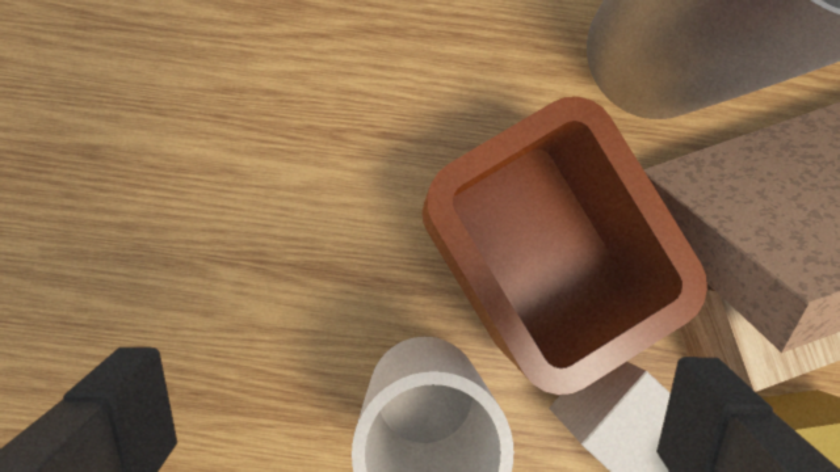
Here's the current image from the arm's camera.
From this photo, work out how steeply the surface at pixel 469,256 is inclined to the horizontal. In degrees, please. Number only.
0
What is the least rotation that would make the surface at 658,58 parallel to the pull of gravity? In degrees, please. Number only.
5
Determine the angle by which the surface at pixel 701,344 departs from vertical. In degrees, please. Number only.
0
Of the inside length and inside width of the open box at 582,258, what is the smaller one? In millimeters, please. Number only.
52
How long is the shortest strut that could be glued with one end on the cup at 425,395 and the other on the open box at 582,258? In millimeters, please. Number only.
12
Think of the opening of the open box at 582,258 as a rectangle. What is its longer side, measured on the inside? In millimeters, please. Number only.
69
